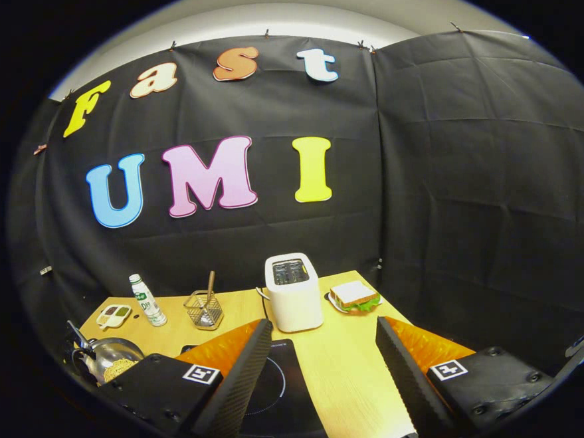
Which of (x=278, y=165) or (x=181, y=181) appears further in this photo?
(x=278, y=165)

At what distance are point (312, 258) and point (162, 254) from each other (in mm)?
735

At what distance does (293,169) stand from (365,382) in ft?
3.05

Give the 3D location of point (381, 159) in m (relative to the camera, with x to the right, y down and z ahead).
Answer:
(0.495, -0.386, 1.085)

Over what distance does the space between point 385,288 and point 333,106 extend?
46.31 inches

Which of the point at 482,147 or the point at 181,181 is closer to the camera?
the point at 482,147

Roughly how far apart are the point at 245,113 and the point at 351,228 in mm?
835

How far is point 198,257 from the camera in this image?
88.8cm

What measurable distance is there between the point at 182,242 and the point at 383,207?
104.9cm

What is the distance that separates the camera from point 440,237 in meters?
0.75

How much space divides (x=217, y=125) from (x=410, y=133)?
89.4 cm

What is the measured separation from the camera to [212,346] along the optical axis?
0.10 meters

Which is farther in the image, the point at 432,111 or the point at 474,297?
the point at 432,111

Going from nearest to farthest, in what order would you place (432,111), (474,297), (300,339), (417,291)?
1. (300,339)
2. (474,297)
3. (432,111)
4. (417,291)

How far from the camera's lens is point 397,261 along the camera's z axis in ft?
3.24

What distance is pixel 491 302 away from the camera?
0.49 m

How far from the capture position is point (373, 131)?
1049 mm

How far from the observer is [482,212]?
1.841 ft

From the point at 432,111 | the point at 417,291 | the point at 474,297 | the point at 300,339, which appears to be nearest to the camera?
the point at 300,339

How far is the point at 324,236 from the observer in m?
1.05

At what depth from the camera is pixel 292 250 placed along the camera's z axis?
1017 millimetres

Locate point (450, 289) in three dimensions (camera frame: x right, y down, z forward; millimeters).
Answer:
(681, 348, 690)

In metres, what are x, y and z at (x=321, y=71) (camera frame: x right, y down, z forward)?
(0.120, -0.919, 0.895)
